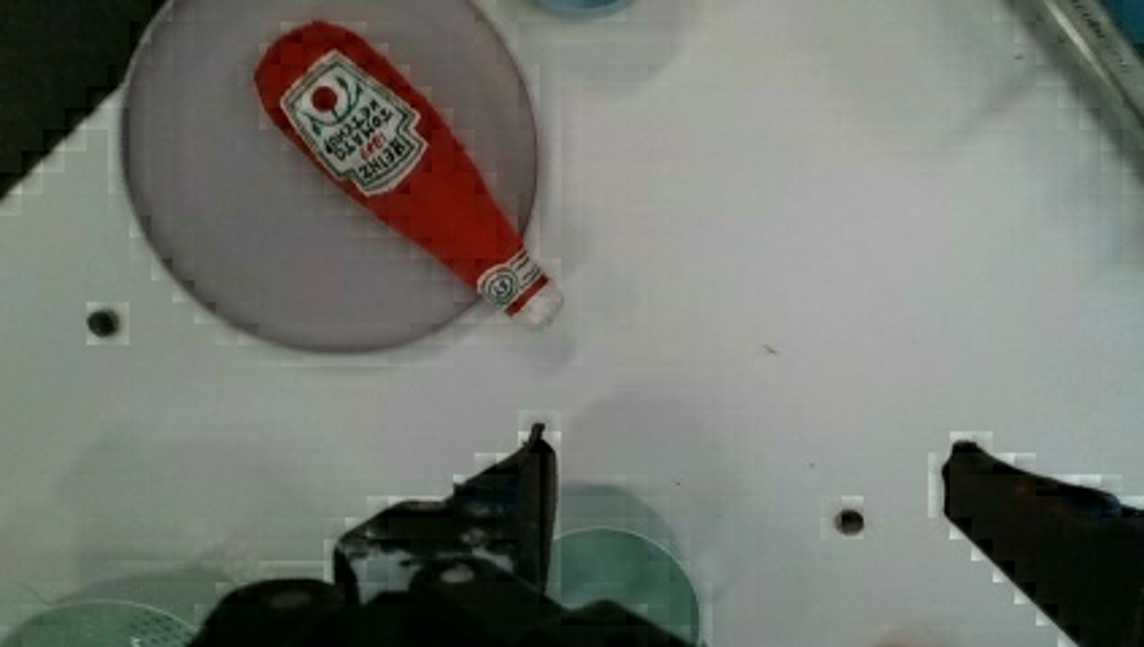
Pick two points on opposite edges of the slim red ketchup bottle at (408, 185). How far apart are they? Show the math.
True size ≈ 5.6 cm
Edges: (378, 216), (455, 139)
Size in the image = √((455 - 378)² + (216 - 139)²) = 109 px
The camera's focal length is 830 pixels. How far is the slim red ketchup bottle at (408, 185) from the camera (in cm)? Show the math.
Depth = focal length · true size / size in the image = 830 · 5.6 / 109 = 42.6 cm
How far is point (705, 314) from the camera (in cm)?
50.6
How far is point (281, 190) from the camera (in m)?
0.462
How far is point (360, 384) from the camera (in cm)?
48.8
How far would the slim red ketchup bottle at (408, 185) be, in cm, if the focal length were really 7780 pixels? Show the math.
Depth = focal length · true size / size in the image = 7780 · 5.6 / 109 = 399.7 cm
